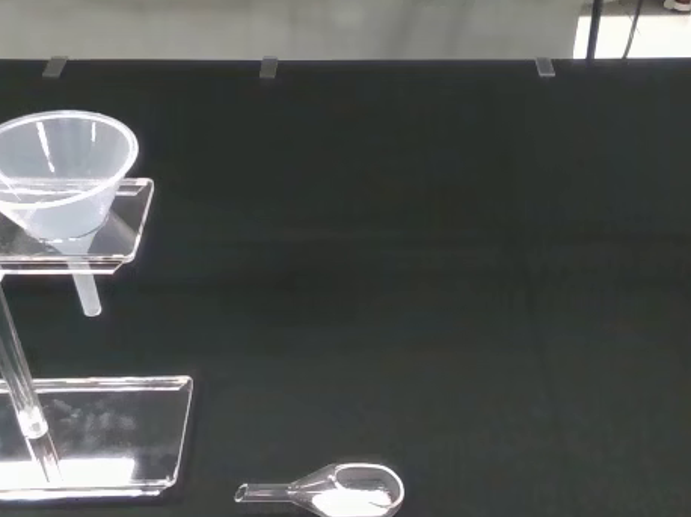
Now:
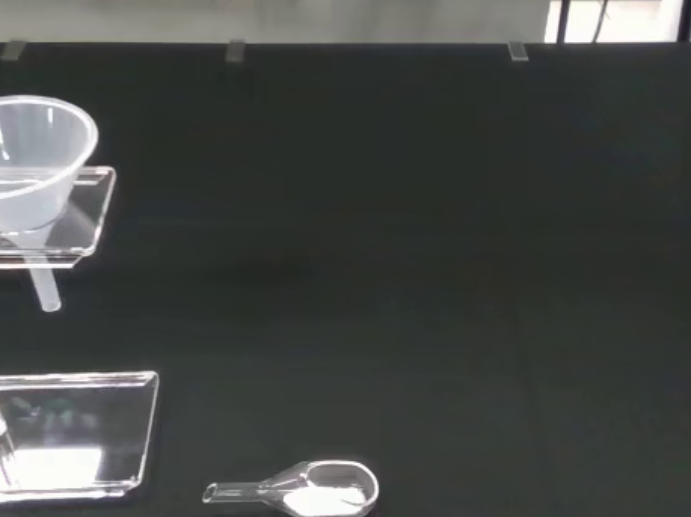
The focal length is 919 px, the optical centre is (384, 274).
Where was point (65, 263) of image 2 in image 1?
[107, 269]
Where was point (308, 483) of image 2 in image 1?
[336, 484]
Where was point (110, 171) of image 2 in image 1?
[149, 182]
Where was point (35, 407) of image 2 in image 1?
[75, 409]
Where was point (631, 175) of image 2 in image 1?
[656, 188]
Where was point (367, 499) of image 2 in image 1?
[393, 502]
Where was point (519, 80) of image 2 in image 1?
[546, 95]
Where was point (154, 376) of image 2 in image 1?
[189, 380]
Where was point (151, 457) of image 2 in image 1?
[186, 458]
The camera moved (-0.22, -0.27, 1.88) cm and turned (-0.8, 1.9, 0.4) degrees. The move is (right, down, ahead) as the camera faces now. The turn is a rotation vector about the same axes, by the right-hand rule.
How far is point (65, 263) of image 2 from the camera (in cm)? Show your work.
Same point in image 1: (107, 269)
Lens distortion: small
Without the rotation = (107, 269) rotated by (0.8, -1.9, -0.4) degrees = (73, 258)
Shift in x = 73 - 65 = 8 px, too small to triangulate
Depth ≈ 46.7 cm
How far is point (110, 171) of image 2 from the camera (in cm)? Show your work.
Same point in image 1: (149, 182)
Lens distortion: small
Without the rotation = (149, 182) rotated by (0.8, -1.9, -0.4) degrees = (115, 170)
Shift in x = 115 - 110 = 5 px, too small to triangulate
Depth ≈ 51.2 cm
